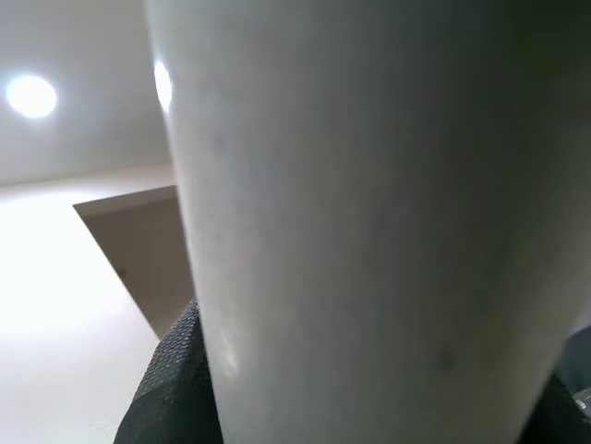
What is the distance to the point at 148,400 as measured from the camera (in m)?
0.061

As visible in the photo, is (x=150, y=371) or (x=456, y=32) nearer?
(x=456, y=32)

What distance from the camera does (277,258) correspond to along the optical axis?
50 millimetres

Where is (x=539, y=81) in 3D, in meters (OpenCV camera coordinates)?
(0.027, -0.015, 0.041)

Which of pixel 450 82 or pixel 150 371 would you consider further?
pixel 150 371

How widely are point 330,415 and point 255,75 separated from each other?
5.0 centimetres

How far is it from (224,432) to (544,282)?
5.8cm

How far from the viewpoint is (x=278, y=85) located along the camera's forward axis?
0.044m

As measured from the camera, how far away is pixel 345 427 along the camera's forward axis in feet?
0.185

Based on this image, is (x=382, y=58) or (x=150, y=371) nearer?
(x=382, y=58)

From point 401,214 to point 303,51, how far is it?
2.2 centimetres

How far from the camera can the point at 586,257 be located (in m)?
0.051

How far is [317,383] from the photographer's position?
5.5 centimetres

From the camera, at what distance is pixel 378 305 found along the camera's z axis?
0.160 feet

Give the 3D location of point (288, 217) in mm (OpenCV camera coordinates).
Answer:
(-1, 0, 48)

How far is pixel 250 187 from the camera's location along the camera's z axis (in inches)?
1.93

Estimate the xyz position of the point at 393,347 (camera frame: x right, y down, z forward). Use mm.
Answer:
(13, 18, 51)

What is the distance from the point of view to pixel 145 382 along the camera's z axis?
0.209 ft

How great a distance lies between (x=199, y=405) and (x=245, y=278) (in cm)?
2.7

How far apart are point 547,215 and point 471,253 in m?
0.011
